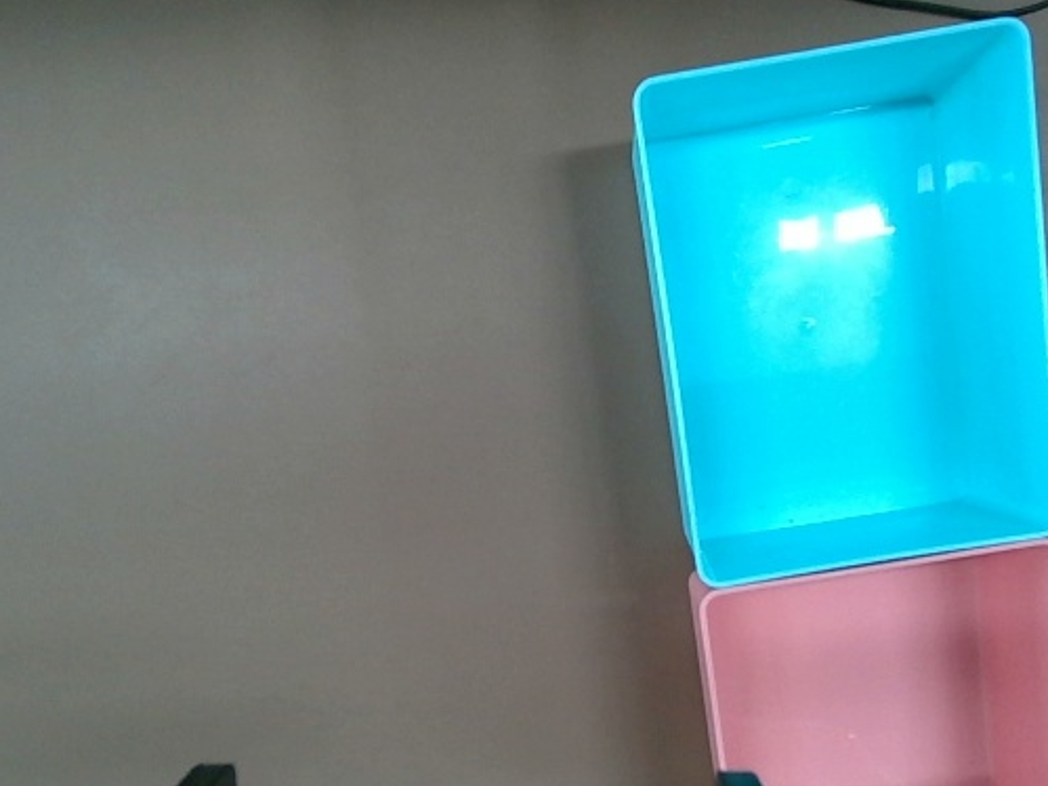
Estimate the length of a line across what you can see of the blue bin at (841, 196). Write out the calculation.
Physical size ≈ 32.2 cm
Edge pixels: (824, 48), (894, 558)
Apparent size = √((894 - 824)² + (558 - 48)²) = 515 px
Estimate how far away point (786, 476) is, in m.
0.623
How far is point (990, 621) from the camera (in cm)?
62.1
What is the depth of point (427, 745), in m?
0.651
